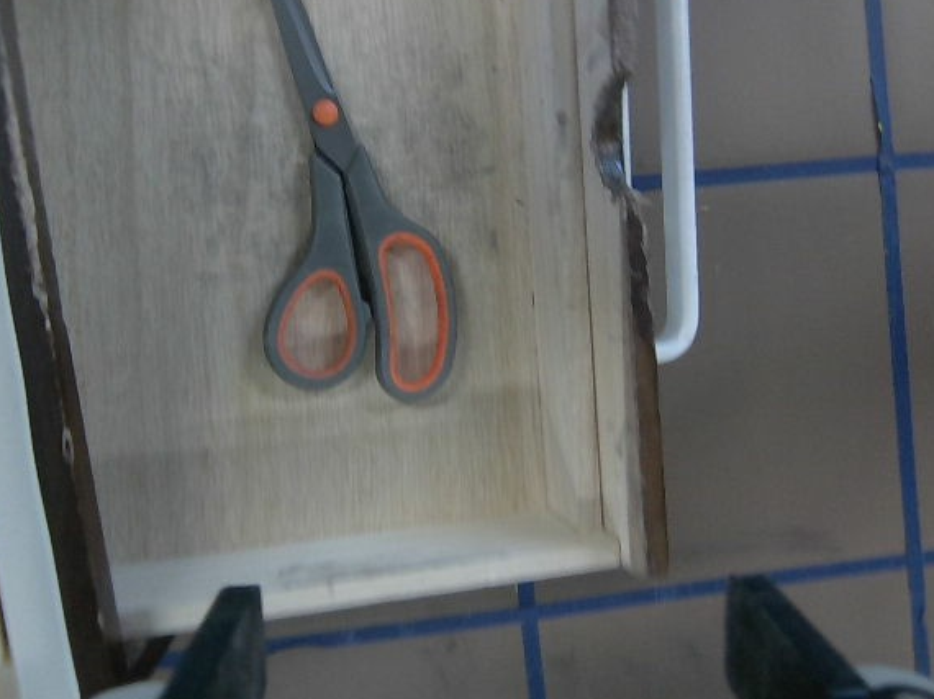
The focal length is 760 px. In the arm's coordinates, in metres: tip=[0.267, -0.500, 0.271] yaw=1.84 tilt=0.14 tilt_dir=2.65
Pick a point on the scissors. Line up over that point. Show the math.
Scissors: at (372, 264)
Where the gripper would land: (429, 456)
Gap right in the picture: about -0.022 m
Gap up in the picture: about 0.081 m
Picture right, in the arm's axes = (cos(yaw), sin(yaw)) = (cos(1.84), sin(1.84)) = (-0.266, 0.964)
Picture up, in the arm's axes = (-sin(yaw), cos(yaw)) = (-0.964, -0.266)
Move = gap right * picture right + gap up * picture up = -0.022 * (-0.266, 0.964) + 0.081 * (-0.964, -0.266) = (-0.072, -0.043) m
Target = tip + move = (0.267, -0.500) + (-0.072, -0.043) = (0.195, -0.543) m
Length of the move = sqrt((-0.072)^2 + (-0.043)^2) = 0.084 m
Lined up before the move (within 0.02 m)? 0.084 >= 0.02, so no
